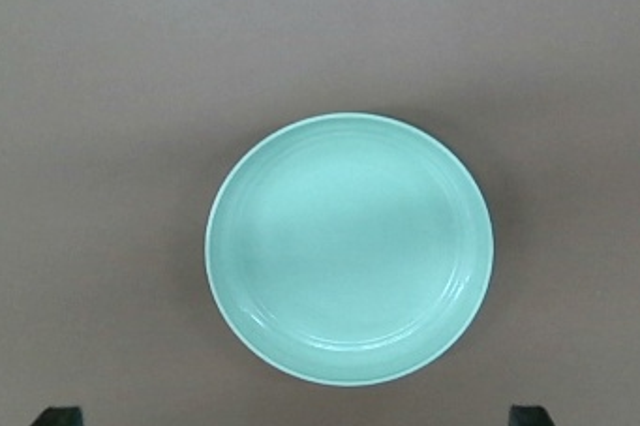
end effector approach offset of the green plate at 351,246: 14 in
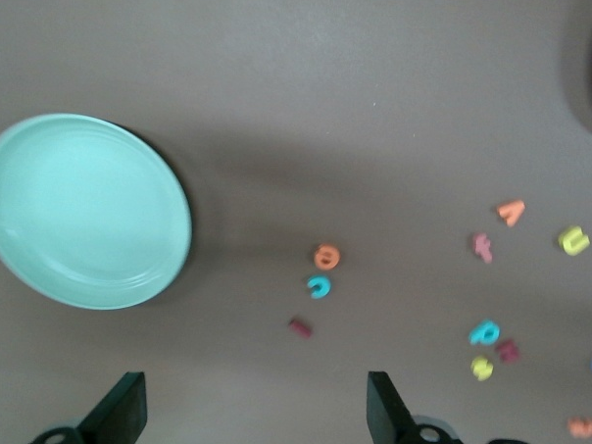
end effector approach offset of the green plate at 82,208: 9 in
